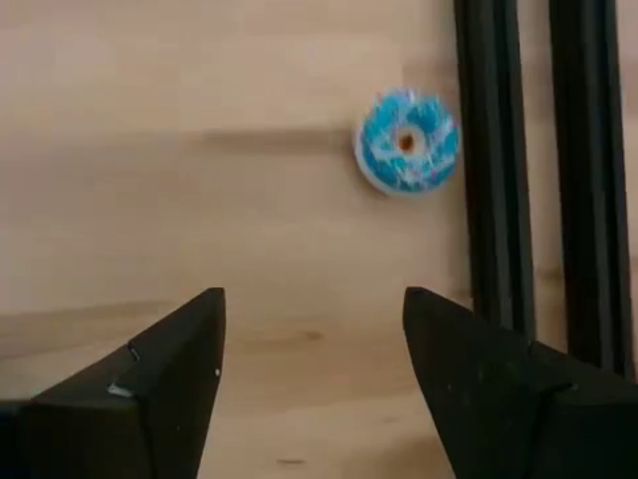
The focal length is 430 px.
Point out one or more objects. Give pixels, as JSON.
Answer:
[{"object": "small blue-iced ring", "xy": [406, 143]}]

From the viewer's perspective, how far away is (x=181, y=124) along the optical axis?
18.9 centimetres

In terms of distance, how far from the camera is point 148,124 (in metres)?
0.185

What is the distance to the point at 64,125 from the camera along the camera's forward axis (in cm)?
17.5

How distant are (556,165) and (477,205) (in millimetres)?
56

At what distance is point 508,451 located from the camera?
0.073 metres

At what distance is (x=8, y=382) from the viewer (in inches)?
6.78

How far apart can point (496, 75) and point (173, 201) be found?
0.557 feet

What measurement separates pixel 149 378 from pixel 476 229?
0.200 m

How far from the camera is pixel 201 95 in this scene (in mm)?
191

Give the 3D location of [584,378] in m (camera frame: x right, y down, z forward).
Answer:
(0.040, 0.021, 0.068)

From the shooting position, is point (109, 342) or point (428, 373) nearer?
point (428, 373)

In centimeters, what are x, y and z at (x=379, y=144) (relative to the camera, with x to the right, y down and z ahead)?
(2.7, -4.3, 20.0)

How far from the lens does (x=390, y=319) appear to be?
216mm

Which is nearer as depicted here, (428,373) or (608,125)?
(428,373)

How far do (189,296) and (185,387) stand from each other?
0.128 m

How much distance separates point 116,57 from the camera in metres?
0.180

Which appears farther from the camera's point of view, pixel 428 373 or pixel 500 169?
pixel 500 169
